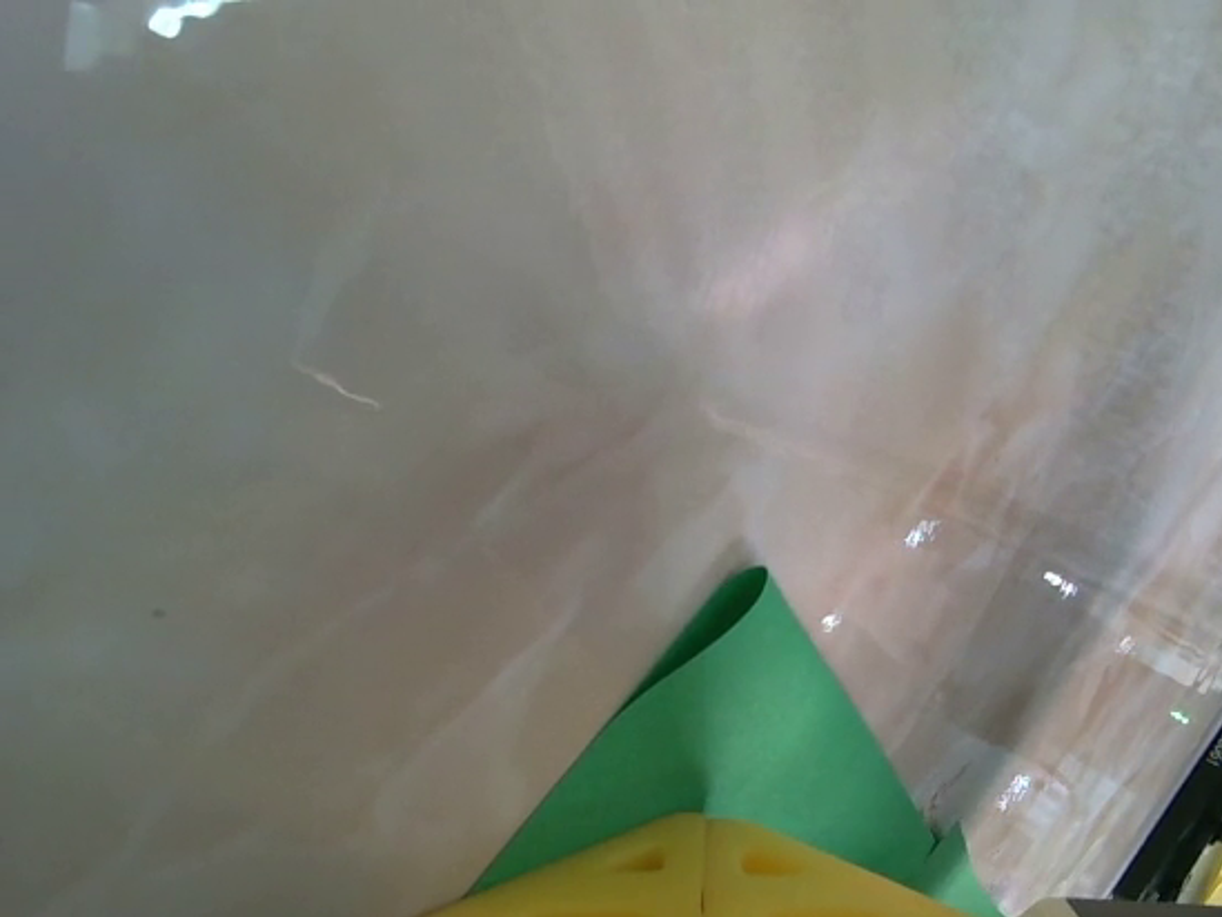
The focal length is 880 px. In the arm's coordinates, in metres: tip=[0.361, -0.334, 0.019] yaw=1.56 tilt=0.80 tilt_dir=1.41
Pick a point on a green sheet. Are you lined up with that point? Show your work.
Green sheet: pixel (742, 728)
Spot straight below the gripper: (691, 851)
Error right in the picture ~ 0.006 m
Error up in the picture ~ 0.015 m
Picture right, in the arm's axes = (cos(yaw), sin(yaw)) = (cos(1.56), sin(1.56)) = (0.011, 1.000)
Picture up, in the arm's axes = (-sin(yaw), cos(yaw)) = (-1.000, 0.011)
Move = error right * picture right + error up * picture up = 0.006 * (0.011, 1.000) + 0.015 * (-1.000, 0.011) = (-0.015, 0.006) m
Target = tip + move = (0.361, -0.334) + (-0.015, 0.006) = (0.346, -0.328) m
Length of the move = sqrt((-0.015)**2 + 0.006**2) = 0.016 m
Lined up (within 0.02 m)? 0.016 < 0.02, so yes
